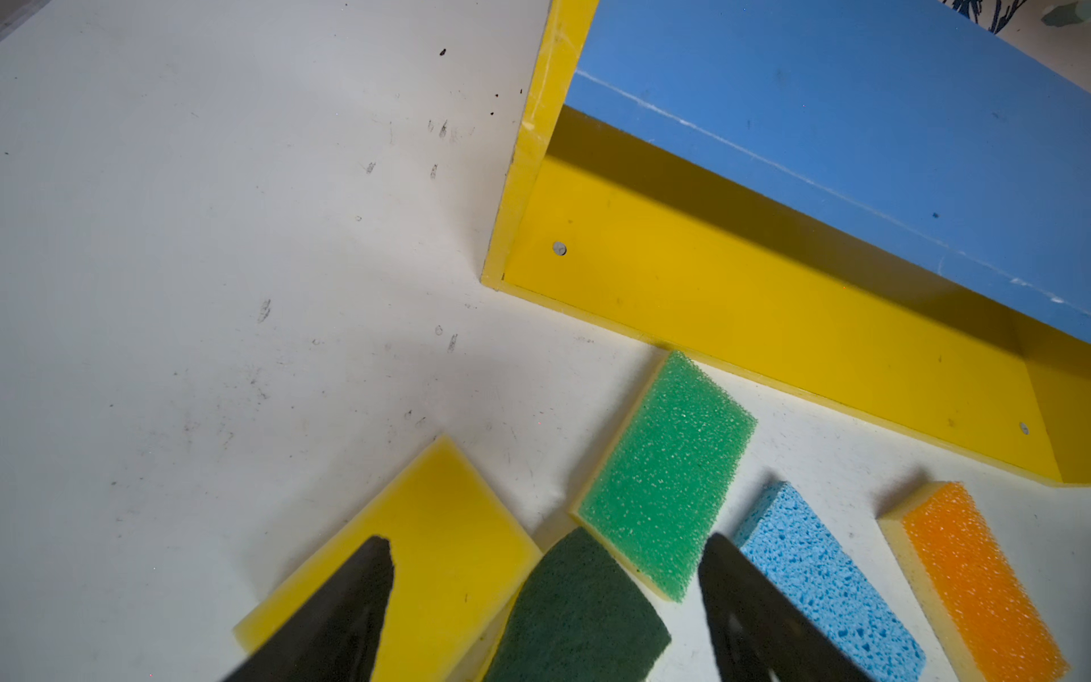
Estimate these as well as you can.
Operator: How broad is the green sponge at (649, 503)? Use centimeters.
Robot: About 7.1 cm, judging by the image.
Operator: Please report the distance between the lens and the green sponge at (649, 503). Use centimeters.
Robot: Estimated at 20.6 cm.
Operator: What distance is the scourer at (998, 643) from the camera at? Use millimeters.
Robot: Its depth is about 238 mm.
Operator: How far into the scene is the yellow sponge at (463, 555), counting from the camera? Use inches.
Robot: Estimated at 6.5 in.
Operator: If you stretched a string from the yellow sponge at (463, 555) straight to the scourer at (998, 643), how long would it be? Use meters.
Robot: Best guess: 0.338 m.
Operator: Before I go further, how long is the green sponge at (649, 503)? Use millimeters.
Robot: close to 114 mm
